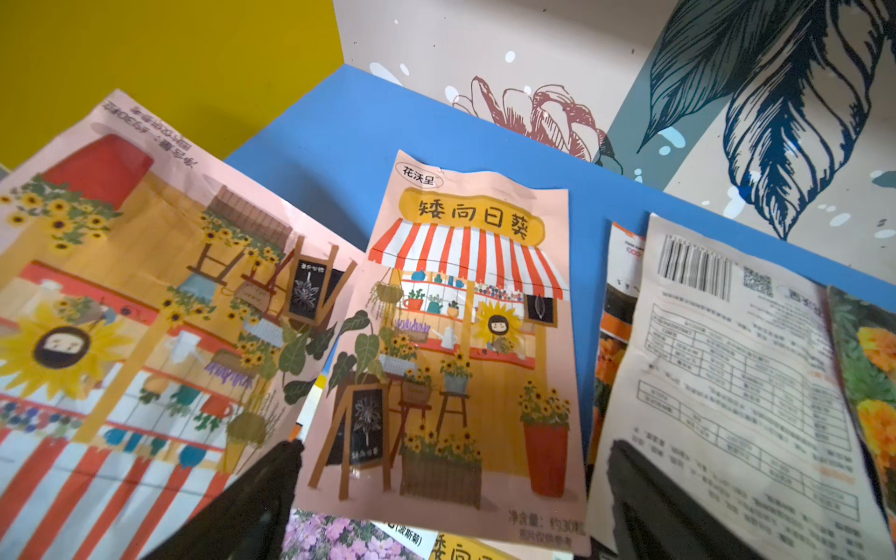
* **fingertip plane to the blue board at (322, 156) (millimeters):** 155
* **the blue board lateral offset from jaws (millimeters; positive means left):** 86
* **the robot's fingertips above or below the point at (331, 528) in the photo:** above
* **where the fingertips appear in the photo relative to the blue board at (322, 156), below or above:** below
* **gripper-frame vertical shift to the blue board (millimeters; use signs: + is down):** -62
